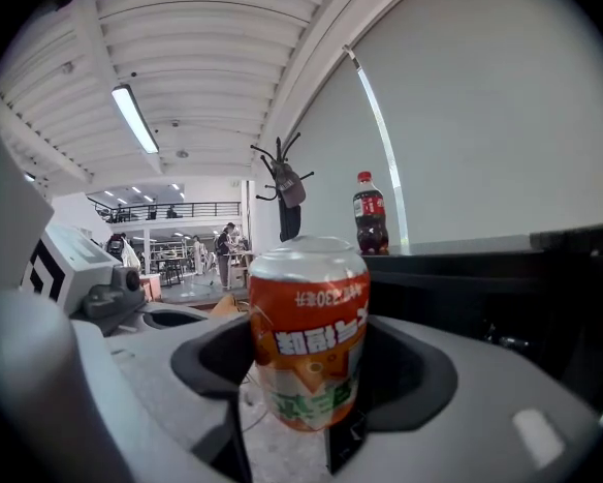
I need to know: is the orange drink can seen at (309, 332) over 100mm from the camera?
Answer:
no
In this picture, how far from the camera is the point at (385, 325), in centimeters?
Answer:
6.5cm
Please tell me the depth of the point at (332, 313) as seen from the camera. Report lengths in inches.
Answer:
2.2in
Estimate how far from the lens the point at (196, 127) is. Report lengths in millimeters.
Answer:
1750mm
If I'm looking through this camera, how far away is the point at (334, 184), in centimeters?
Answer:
115.3cm
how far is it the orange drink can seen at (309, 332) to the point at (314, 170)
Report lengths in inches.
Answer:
59.7in
